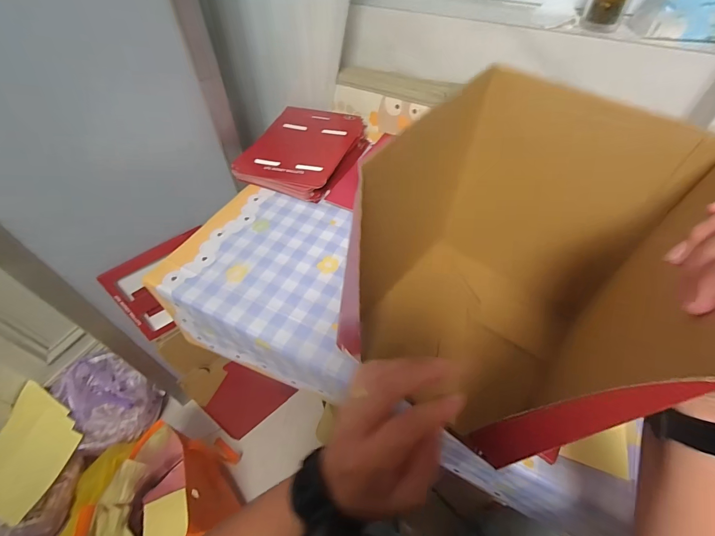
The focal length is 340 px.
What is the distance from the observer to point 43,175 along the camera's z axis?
61.1 cm

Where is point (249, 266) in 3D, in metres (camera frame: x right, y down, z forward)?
(-0.181, -0.003, 0.571)

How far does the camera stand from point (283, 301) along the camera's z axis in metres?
0.529

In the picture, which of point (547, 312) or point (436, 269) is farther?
point (436, 269)

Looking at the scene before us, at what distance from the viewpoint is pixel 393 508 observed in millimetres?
228

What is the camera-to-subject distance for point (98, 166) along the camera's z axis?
698mm

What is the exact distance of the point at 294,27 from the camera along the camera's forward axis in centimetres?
70.2

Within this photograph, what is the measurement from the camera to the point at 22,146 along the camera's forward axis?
0.572 metres

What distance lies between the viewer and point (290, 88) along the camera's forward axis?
0.807m

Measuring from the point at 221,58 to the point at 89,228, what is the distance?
494mm

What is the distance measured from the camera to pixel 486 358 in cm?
38.9

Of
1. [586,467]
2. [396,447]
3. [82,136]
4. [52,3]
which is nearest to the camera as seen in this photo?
[396,447]

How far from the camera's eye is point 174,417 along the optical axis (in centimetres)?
111.8

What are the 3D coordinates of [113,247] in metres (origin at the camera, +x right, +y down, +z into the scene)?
(-0.549, -0.047, 0.768)

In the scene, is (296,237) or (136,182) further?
(136,182)

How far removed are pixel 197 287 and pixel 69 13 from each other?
559mm

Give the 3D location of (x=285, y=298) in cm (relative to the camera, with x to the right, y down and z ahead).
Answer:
(-11.3, 4.7, 53.3)

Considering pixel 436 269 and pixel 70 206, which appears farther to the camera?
pixel 70 206

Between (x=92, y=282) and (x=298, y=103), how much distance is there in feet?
2.021

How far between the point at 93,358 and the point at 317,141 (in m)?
0.878

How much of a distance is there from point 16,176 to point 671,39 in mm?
1118

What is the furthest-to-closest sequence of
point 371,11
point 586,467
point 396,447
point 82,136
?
point 371,11, point 82,136, point 586,467, point 396,447

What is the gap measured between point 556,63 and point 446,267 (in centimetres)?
52.6
